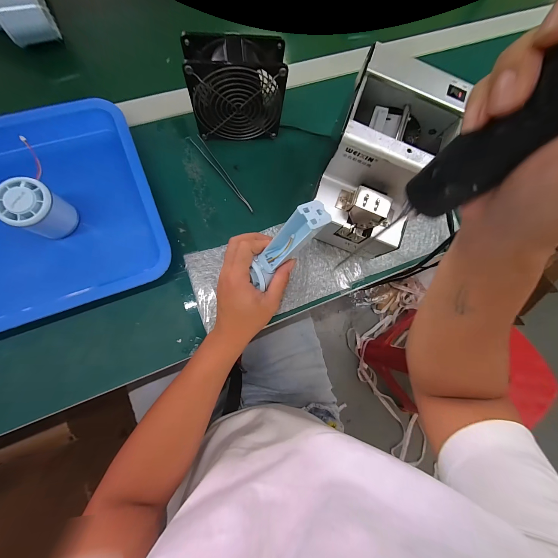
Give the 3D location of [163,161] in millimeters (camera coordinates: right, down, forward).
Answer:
(-164, -167, 353)

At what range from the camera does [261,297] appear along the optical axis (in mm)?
292

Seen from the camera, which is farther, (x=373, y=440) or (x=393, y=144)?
(x=373, y=440)

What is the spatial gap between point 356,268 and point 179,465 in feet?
1.13

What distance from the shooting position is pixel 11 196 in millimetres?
275

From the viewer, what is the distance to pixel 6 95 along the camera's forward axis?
54.8 centimetres

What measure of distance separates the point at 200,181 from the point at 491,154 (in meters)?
0.34

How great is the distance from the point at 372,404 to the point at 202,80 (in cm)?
119.4

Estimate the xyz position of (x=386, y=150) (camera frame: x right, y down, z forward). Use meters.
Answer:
(0.107, -0.129, 0.247)

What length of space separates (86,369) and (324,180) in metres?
0.39

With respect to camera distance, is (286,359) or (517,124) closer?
(517,124)

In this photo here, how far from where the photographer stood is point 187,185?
364mm

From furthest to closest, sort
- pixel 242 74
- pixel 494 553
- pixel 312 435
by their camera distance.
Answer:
1. pixel 312 435
2. pixel 242 74
3. pixel 494 553

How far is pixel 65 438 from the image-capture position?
55.4cm

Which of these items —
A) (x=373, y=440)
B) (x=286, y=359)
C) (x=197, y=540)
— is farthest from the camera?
(x=373, y=440)

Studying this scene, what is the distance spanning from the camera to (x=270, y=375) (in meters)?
0.49

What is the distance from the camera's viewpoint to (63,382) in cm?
32.1

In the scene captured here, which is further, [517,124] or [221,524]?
[221,524]

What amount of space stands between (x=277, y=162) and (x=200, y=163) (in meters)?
0.12

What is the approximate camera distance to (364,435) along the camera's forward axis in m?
1.04

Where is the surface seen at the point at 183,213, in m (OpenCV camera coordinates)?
(-0.136, -0.093, 0.350)

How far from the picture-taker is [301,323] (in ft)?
1.77

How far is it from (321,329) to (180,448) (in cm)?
89.7
